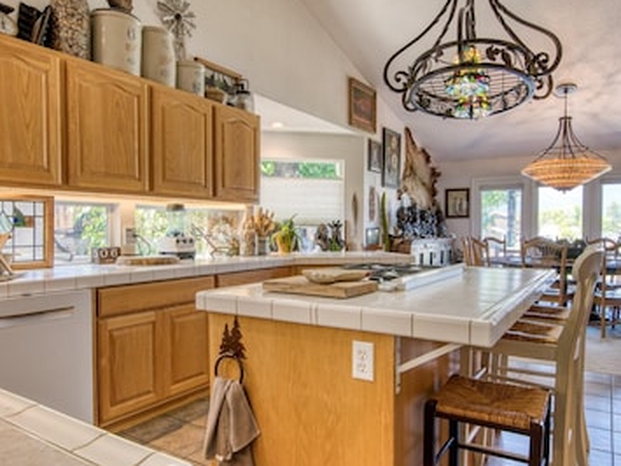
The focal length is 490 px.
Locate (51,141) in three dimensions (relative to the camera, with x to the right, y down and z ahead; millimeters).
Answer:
(-1338, -469, 2519)

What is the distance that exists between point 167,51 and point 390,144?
3730mm

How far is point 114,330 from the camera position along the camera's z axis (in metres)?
2.53

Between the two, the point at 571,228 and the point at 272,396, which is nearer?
the point at 272,396

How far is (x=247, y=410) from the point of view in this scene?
166 centimetres

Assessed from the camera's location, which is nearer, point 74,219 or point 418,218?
point 74,219

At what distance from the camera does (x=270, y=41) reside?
4.40m

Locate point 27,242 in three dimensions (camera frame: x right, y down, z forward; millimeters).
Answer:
(-1650, 61, 2812)

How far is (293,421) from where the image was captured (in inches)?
63.0

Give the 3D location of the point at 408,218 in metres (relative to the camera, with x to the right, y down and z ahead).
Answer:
(1.37, -0.19, 6.86)

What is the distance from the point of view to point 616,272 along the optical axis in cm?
518

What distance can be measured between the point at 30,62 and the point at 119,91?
0.50 m

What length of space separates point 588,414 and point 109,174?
325 cm

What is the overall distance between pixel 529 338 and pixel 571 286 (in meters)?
4.30

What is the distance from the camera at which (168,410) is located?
2.91m

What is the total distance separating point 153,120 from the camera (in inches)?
120

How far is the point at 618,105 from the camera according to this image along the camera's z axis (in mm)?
5899

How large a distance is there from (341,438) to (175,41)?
2.86 m

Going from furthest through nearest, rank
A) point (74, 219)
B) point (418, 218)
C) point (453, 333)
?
1. point (418, 218)
2. point (74, 219)
3. point (453, 333)

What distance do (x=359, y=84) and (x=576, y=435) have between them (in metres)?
4.38

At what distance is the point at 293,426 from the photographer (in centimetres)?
160

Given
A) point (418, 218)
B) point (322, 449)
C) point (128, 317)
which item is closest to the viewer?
point (322, 449)

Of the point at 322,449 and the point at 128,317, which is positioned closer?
the point at 322,449
